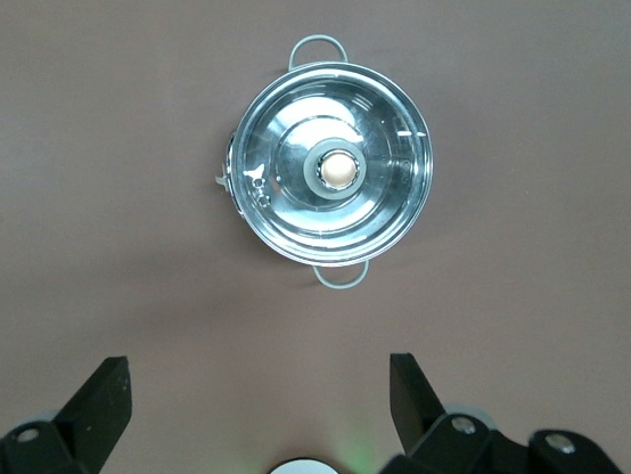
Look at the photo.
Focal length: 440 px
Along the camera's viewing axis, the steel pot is 47.5 cm out.
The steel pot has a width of 24.6 cm.
